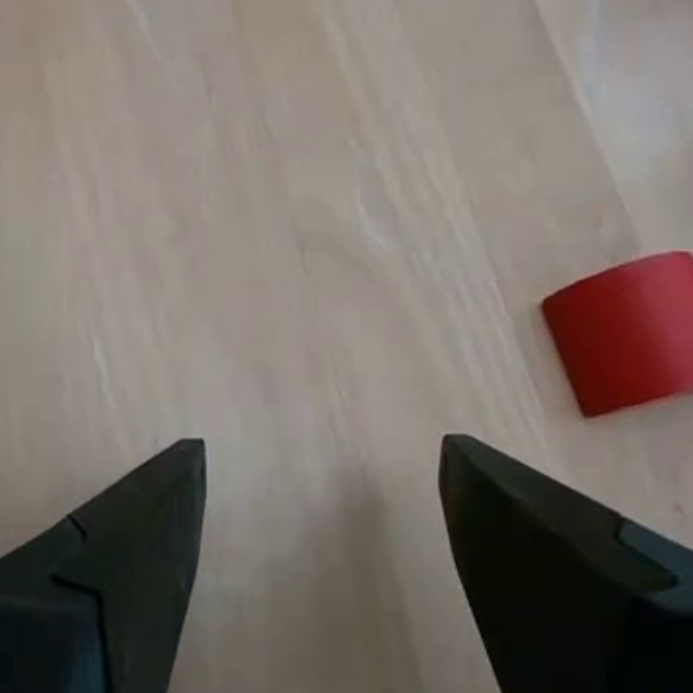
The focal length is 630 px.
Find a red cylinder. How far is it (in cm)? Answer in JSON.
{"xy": [643, 333], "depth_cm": 13.2}
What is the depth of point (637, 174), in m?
0.17
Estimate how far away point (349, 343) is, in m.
0.13
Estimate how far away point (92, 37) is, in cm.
13.9
